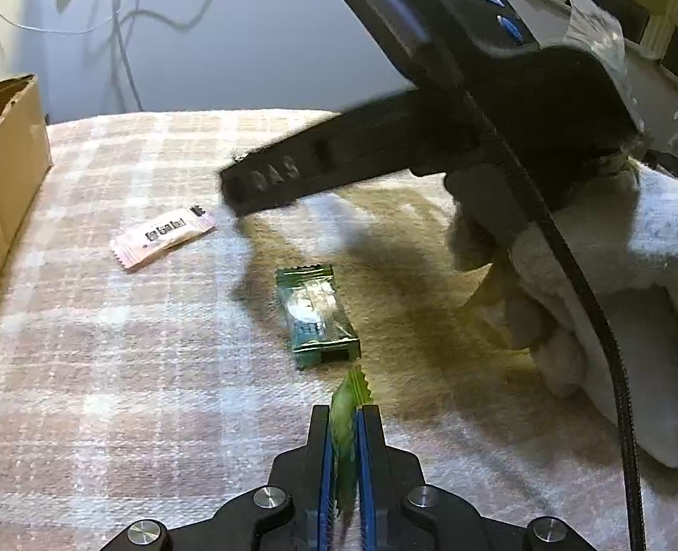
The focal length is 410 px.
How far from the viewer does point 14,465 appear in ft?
0.29

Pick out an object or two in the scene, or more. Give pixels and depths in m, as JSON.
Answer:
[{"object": "pink packet", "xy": [162, 234], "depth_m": 0.173}, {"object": "teal packet", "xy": [316, 316], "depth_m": 0.154}, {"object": "small green candy wrapper", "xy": [347, 412], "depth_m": 0.120}]

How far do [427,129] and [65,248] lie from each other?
0.17 m

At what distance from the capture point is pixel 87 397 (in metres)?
0.11

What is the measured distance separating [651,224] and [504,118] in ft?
0.17

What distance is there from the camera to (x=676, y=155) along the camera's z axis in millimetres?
935

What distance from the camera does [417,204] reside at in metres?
0.23

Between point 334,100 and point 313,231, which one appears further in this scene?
point 334,100

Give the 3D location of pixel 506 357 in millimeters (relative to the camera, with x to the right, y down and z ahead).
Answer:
(71, 34, 160)

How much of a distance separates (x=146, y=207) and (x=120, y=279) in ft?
0.17

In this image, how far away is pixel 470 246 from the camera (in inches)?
5.30

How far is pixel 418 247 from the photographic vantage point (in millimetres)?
203

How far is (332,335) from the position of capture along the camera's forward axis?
148 mm

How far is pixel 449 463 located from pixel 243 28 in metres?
0.67

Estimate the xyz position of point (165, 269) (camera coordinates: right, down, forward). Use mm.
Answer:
(-74, -3, 164)

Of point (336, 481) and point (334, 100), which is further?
point (334, 100)

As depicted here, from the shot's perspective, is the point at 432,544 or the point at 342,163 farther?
the point at 342,163

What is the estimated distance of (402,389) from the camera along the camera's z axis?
0.461ft
